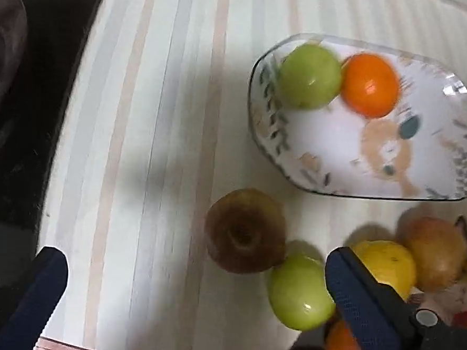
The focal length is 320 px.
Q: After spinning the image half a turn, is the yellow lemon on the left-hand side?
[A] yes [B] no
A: A
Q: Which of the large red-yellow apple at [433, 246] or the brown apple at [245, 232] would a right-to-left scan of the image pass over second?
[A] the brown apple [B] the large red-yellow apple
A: A
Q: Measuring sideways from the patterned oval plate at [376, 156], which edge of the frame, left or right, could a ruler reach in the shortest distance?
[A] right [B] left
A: A
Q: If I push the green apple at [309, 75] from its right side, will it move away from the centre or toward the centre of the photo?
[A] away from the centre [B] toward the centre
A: B
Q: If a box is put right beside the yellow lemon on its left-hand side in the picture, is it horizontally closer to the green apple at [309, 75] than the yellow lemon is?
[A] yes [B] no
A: A
